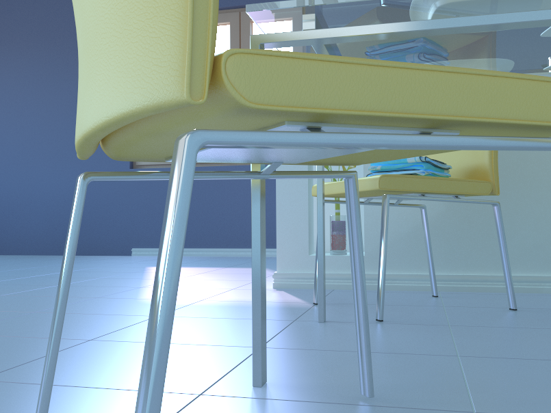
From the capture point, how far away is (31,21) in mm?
5210

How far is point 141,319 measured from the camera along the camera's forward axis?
1.62 m

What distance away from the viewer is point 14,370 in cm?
106

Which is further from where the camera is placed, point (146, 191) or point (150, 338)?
point (146, 191)

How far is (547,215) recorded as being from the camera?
2177 mm

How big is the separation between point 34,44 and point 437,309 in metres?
4.59

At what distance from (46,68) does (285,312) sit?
4.24m

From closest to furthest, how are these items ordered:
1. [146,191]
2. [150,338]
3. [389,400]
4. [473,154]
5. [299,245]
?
[150,338] < [389,400] < [473,154] < [299,245] < [146,191]

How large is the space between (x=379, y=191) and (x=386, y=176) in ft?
0.22

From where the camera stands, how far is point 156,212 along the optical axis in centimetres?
489

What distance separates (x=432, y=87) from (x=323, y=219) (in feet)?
3.65

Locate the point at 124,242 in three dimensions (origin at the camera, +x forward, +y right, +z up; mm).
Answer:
(4952, -1239, -294)

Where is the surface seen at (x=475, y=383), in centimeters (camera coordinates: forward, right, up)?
(96, 32, -28)

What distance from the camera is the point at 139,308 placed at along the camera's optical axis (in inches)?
72.7

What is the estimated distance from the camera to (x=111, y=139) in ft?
2.02

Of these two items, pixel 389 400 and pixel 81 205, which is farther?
pixel 389 400

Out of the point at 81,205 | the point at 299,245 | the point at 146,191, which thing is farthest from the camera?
the point at 146,191

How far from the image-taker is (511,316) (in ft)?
5.36

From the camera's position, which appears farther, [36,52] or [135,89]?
[36,52]

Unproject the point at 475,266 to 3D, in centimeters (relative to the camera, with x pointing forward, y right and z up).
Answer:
(223, 73, -22)

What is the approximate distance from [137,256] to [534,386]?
4153 millimetres

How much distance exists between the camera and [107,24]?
49cm

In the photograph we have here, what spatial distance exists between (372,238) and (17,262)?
2.88m
